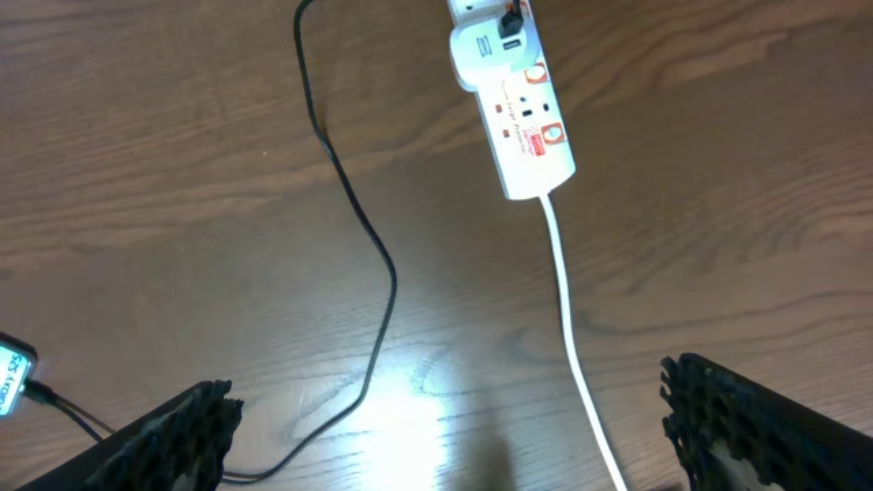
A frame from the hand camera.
Measured sideways from the fingers, the position of the socket seen at [516, 111] is 0.070 metres to the right.
The axial distance from the jaws to the socket seen at [516, 111] is 0.322 metres.
Viewed through the wrist-mounted camera, the socket seen at [516, 111] is displaced vertically from the gripper's boresight by 0.016 metres up.
